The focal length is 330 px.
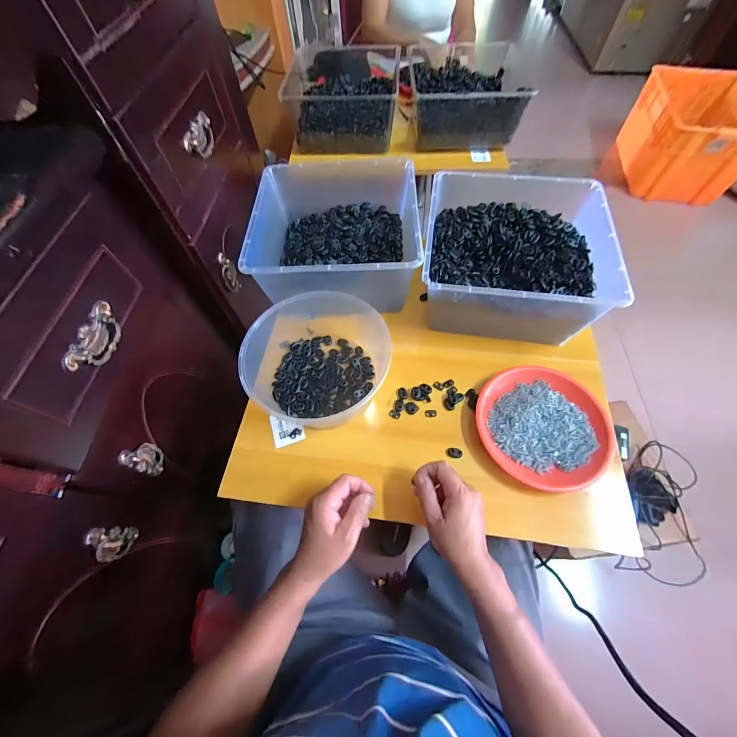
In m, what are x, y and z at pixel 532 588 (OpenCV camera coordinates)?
(0.258, 0.346, 0.514)

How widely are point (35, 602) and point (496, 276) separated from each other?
2.505 ft

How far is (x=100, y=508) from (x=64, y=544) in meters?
0.05

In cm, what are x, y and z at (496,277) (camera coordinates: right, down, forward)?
(23.2, -16.4, 59.3)

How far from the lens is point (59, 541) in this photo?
0.37 meters

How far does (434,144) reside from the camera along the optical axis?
0.94 m

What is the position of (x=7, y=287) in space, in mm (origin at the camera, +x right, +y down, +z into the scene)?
(-321, -72, 291)

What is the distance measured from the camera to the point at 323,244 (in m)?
0.68

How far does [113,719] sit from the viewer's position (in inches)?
19.15

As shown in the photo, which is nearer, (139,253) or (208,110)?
(139,253)

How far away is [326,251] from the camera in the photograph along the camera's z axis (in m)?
0.67

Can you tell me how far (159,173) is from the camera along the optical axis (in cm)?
43.4

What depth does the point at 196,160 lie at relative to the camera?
0.51 metres

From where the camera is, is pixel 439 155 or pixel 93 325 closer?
pixel 93 325

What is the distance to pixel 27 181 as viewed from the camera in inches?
12.05

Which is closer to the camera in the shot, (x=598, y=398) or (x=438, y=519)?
(x=438, y=519)

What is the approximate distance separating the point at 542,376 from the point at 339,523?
394 millimetres

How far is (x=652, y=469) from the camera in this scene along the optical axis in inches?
27.68

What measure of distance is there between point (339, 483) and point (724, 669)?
3.696 ft

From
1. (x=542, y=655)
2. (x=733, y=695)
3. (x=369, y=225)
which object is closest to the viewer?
(x=542, y=655)

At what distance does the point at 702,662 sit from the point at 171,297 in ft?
4.83

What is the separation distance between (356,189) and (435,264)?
0.28 meters

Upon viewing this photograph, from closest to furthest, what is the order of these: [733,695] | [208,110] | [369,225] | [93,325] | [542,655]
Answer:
1. [542,655]
2. [93,325]
3. [208,110]
4. [369,225]
5. [733,695]
